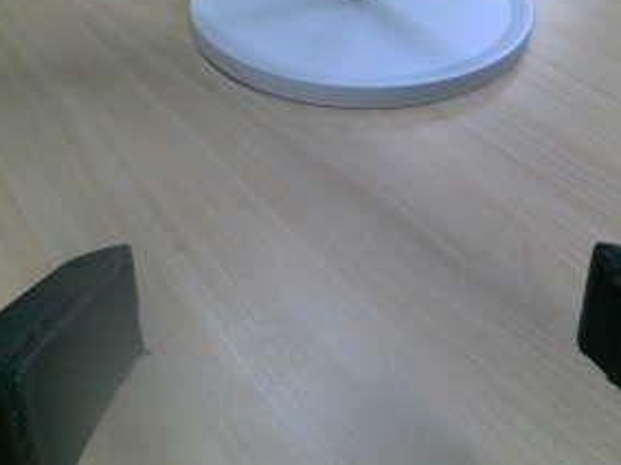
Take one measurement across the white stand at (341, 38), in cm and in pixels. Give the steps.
Actual size ≈ 18.2 cm
Edges: (196, 38), (527, 38)
Apparent size = 527 - 196 = 331 px
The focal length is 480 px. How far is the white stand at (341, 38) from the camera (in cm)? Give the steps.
Distance = focal length × actual size / apparent size = 480 × 18.2 / 331 = 26.4 cm
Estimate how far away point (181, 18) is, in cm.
30.1
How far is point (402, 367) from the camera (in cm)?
15.2
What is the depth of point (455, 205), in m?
0.196
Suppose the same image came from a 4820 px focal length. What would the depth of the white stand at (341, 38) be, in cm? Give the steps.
Distance = focal length × actual size / apparent size = 4820 × 18.2 / 331 = 265.0 cm
